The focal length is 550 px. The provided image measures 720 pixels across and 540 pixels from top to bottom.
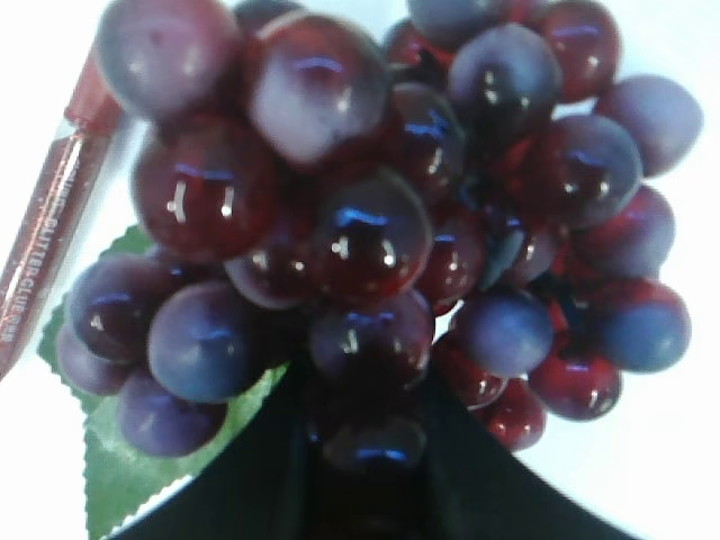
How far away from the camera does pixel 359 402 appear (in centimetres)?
8.6

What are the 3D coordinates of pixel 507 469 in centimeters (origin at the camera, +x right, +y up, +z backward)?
(1.9, -3.0, -7.4)

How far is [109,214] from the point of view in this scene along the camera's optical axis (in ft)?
0.584

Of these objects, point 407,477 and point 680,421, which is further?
point 680,421

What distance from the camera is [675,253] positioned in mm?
184

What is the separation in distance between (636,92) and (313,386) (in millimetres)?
86

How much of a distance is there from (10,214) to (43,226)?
19 millimetres

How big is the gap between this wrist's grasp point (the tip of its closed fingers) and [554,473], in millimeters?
126

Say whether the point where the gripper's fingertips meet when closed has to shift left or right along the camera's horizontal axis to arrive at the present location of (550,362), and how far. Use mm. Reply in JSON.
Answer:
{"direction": "right", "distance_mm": 40}

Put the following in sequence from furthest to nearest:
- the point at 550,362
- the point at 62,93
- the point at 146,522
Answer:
the point at 62,93 → the point at 550,362 → the point at 146,522

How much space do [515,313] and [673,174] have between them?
107 mm

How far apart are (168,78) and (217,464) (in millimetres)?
54

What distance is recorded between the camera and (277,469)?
7.5 centimetres

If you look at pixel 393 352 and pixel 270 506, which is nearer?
pixel 270 506

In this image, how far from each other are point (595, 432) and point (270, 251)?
0.549ft

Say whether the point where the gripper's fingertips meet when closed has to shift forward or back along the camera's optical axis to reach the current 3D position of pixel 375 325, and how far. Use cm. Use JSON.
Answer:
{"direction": "back", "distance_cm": 3.6}

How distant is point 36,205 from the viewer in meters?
0.167

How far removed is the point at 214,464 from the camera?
0.077 m

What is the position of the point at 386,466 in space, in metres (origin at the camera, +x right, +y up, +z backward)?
(0.004, -0.032, -0.081)

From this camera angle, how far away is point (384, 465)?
0.081 metres

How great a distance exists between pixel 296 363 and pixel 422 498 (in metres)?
0.038

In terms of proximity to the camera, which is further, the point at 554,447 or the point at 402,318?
the point at 554,447

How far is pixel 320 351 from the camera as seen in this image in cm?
9.0

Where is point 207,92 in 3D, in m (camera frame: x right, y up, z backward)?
(-0.022, 0.022, -0.078)

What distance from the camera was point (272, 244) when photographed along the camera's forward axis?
0.278 ft

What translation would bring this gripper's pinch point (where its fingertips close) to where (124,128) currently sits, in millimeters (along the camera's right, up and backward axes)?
(-72, 62, -50)

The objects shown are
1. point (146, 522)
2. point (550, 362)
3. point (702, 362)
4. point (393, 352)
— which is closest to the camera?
point (146, 522)
